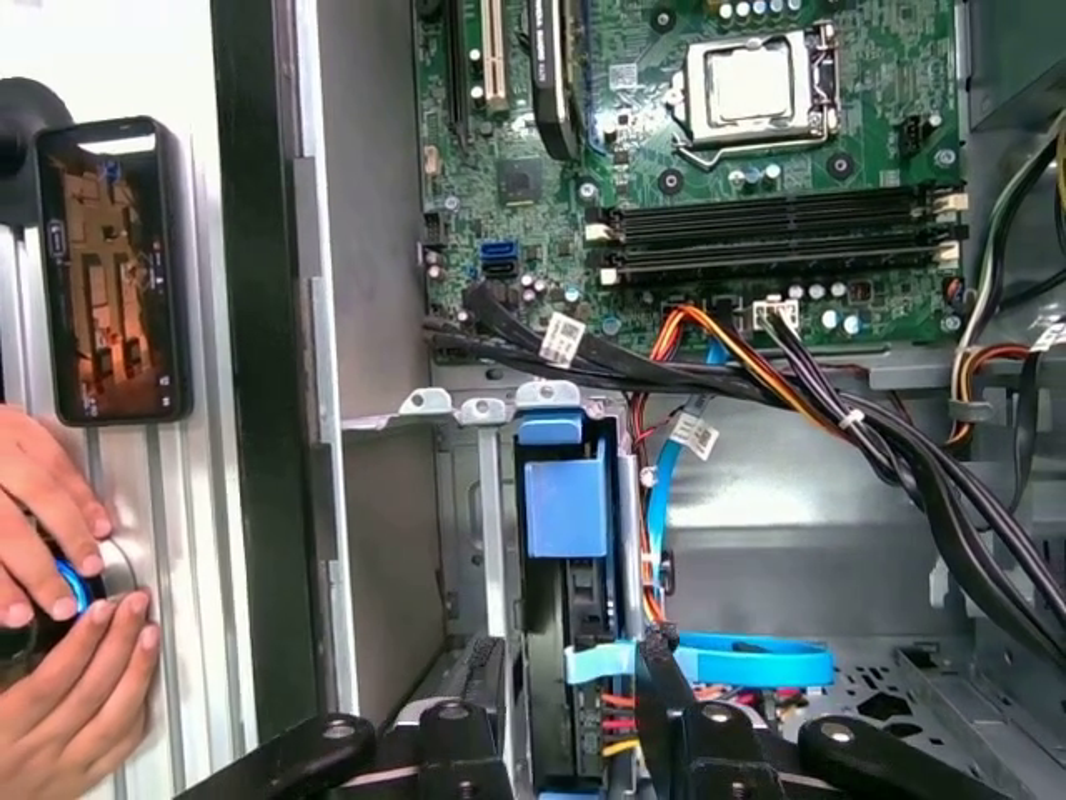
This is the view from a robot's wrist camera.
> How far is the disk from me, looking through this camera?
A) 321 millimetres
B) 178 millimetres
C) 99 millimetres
B)
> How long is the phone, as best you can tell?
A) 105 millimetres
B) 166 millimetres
B)
